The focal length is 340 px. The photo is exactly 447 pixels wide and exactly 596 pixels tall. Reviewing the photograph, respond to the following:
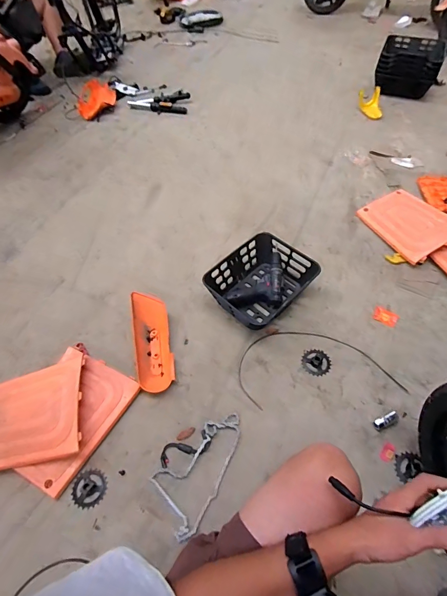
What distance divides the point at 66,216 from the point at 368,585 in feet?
5.219

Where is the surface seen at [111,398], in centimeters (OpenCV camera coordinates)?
(-31.7, 28.5, 97.0)

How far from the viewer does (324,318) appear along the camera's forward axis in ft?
3.662

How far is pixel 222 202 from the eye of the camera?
58.80 inches

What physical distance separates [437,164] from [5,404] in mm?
1993

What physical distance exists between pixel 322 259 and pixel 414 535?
1.009 metres

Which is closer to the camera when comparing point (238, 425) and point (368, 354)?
point (238, 425)

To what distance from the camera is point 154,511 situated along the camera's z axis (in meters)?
0.834

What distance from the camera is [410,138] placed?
69.42 inches

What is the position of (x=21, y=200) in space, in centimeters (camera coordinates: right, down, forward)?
(-91.8, -44.1, 155.8)

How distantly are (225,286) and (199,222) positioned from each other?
0.384 metres

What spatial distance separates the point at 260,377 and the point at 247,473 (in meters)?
0.263

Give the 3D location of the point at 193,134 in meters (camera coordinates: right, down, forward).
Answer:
(-0.157, -0.857, 1.796)

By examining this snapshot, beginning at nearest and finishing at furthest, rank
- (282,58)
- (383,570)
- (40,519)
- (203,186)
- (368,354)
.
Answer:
(383,570) < (40,519) < (368,354) < (203,186) < (282,58)

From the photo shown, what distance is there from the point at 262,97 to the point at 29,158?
130.8 centimetres

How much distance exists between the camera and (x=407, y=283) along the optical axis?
1206mm

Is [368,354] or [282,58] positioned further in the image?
[282,58]

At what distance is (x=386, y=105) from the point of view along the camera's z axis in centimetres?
190.4

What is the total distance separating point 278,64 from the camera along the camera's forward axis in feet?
7.366

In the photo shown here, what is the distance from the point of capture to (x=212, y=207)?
4.858 ft

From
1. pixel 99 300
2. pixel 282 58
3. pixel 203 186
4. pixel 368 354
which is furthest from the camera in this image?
pixel 282 58

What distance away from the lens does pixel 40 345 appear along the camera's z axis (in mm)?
1113
